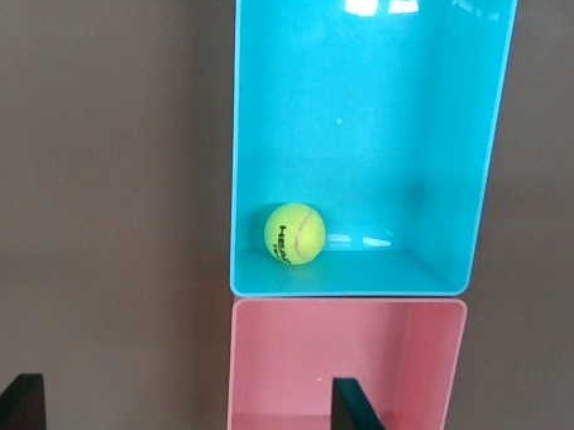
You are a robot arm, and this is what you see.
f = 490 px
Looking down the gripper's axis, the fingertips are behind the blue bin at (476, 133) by 31.4 cm.
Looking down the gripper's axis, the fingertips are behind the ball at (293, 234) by 36.5 cm.
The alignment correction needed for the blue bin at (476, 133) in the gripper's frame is 25.5 cm to the right and 9.8 cm up.
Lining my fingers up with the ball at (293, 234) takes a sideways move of 8.9 cm to the right.
